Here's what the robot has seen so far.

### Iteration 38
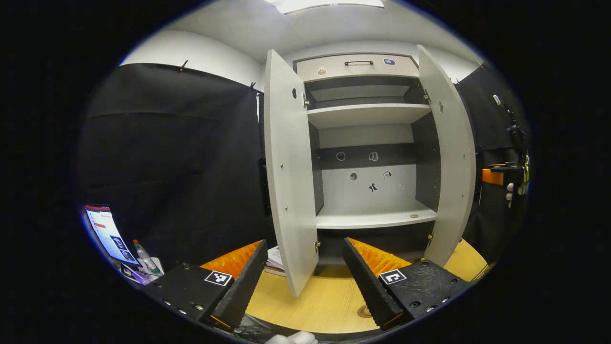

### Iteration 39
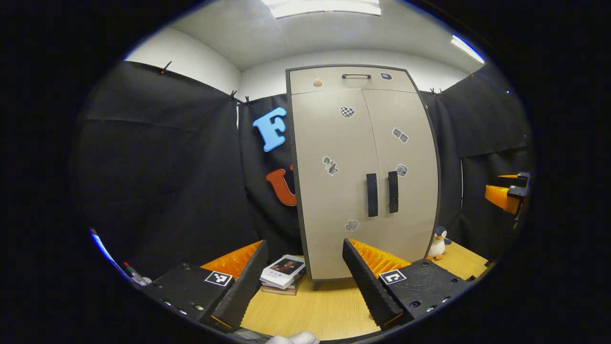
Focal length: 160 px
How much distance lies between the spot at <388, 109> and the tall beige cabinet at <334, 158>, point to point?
27.2 centimeters
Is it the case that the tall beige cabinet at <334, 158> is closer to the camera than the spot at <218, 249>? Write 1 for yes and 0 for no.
1
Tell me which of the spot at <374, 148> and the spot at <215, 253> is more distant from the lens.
the spot at <215, 253>
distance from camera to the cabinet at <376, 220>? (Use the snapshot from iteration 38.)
47.4 centimeters
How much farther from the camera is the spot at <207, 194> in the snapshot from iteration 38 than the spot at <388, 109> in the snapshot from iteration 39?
33.5 centimeters
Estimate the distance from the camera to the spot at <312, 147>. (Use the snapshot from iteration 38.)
56.7 centimeters
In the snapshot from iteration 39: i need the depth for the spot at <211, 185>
78.9 centimeters
